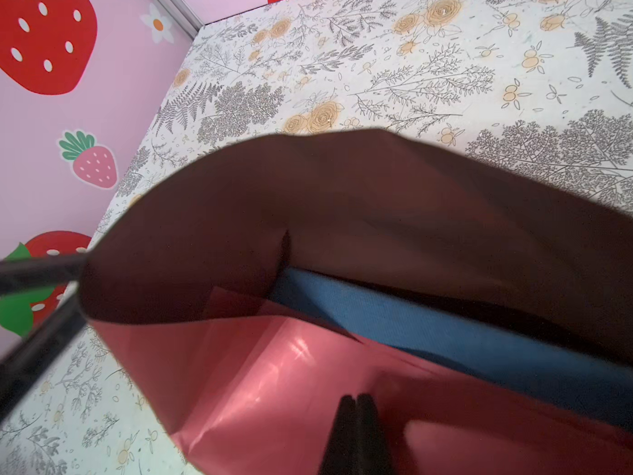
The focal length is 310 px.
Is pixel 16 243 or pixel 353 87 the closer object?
pixel 353 87

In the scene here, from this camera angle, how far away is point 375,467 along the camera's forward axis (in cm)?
6.4

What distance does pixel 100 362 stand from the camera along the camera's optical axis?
40.1 centimetres

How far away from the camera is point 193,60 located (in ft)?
1.965

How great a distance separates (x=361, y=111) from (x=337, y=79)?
0.229ft

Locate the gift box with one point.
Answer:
(470,346)

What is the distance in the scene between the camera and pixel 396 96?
31.5 cm

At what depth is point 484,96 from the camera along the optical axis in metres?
0.261

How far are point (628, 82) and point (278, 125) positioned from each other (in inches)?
13.63

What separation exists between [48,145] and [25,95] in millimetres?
67

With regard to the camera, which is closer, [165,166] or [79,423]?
[79,423]

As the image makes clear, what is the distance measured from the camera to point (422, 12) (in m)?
0.342

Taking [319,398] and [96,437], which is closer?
[319,398]

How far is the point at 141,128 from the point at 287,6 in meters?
0.347

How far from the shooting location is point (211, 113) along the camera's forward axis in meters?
0.493

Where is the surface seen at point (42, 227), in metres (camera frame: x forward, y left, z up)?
(0.540, 0.419, 0.015)

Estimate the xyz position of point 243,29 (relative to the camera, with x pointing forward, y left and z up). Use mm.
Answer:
(549, 121, 335)

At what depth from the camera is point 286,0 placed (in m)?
0.514
